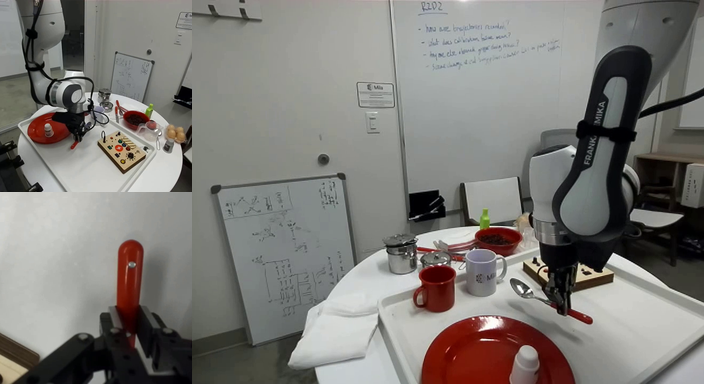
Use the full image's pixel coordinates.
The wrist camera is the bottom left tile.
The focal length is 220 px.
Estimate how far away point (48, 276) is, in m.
0.201
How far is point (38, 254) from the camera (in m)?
0.197
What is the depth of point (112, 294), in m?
0.199
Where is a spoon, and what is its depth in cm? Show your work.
Pixel: (130, 275)
Opposite edges: (117, 292), (139, 294)
Size in pixels = sqrt((139 - 117)**2 + (294 - 292)**2) = 22 px
Real size ~ 1.6 cm
Distance = focal length * real size / size in pixels = 220 * 1.6 / 22 = 16.0 cm
